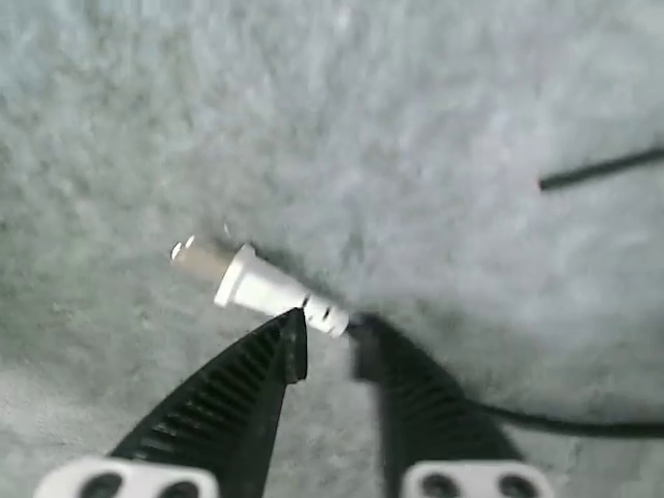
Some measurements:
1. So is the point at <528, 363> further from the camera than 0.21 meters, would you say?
No.
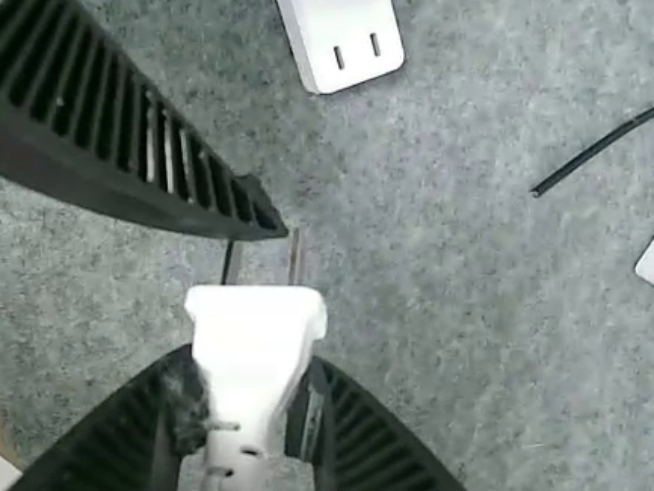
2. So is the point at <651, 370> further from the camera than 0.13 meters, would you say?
Yes.
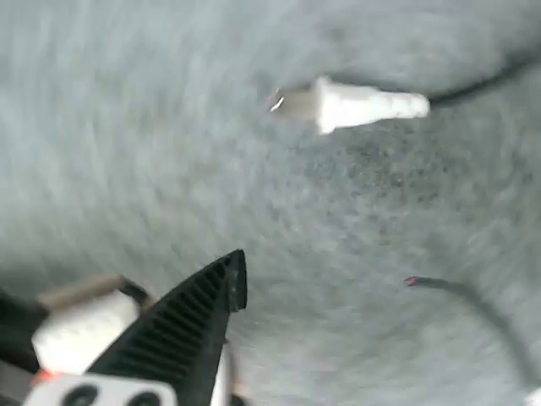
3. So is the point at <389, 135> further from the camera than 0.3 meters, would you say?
No.
